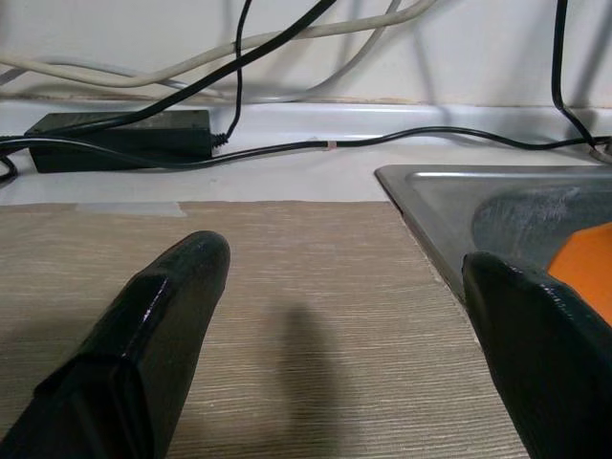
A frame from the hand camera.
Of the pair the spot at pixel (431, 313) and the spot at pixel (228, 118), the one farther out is the spot at pixel (228, 118).
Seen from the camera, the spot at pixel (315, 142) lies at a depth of fourteen inches.
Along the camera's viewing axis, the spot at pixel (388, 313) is seven inches out.
